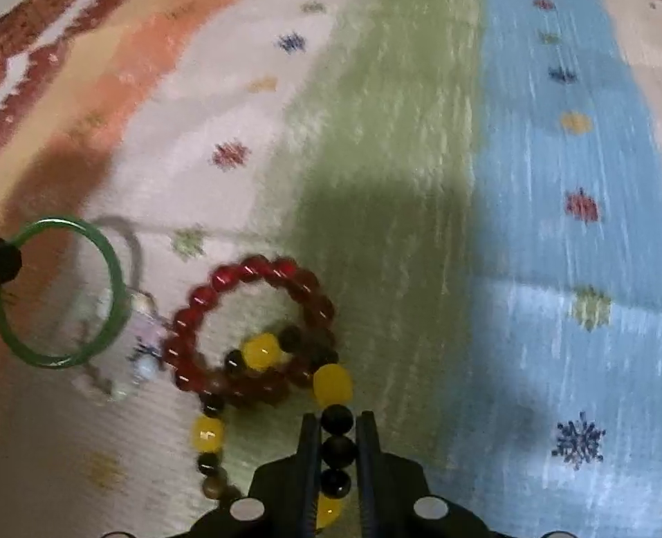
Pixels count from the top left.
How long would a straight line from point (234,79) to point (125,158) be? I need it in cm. About 8.9 centimetres.
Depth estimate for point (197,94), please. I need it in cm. Depth: 26.4 centimetres.
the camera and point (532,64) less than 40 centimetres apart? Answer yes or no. Yes
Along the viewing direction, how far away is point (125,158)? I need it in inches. The camera is 9.6 inches from point (125,158).
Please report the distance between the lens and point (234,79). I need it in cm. Maybe 26.6 centimetres.
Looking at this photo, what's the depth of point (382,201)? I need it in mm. I'd say 202 millimetres.
